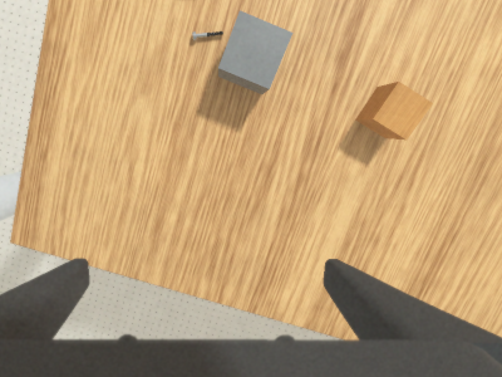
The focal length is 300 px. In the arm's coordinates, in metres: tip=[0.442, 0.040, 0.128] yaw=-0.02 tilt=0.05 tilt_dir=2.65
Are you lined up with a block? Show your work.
Block: pixel (254, 53)
Spot straight below the gripper: (215, 184)
Gap right in the picture: about 0.031 m
Gap up in the picture: about 0.117 m
Picture right, in the arm's axes = (cos(yaw), sin(yaw)) = (cos(-0.02), sin(-0.02)) = (1.000, -0.020)
Picture up, in the arm's axes = (-sin(yaw), cos(yaw)) = (0.020, 1.000)
Move = gap right * picture right + gap up * picture up = 0.031 * (1.000, -0.020) + 0.117 * (0.020, 1.000) = (0.033, 0.116) m
Target = tip + move = (0.442, 0.040) + (0.033, 0.116) = (0.475, 0.156) m
Distance to move = sqrt(0.033^2 + 0.116^2) = 0.121 m
Lined up (within 0.02 m)? 0.121 >= 0.02, so no
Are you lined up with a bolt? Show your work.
Bolt: pixel (205, 34)
Spot straight below the gripper: (215, 184)
Gap right in the picture: about -0.011 m
Gap up in the picture: about 0.141 m
Picture right, in the arm's axes = (cos(yaw), sin(yaw)) = (cos(-0.02), sin(-0.02)) = (1.000, -0.020)
Picture up, in the arm's axes = (-sin(yaw), cos(yaw)) = (0.020, 1.000)
Move = gap right * picture right + gap up * picture up = -0.011 * (1.000, -0.020) + 0.141 * (0.020, 1.000) = (-0.008, 0.141) m
Target = tip + move = (0.442, 0.040) + (-0.008, 0.141) = (0.434, 0.181) m
Distance to move = sqrt((-0.008)^2 + 0.141^2) = 0.141 m
Lined up (within 0.02 m)? 0.141 >= 0.02, so no
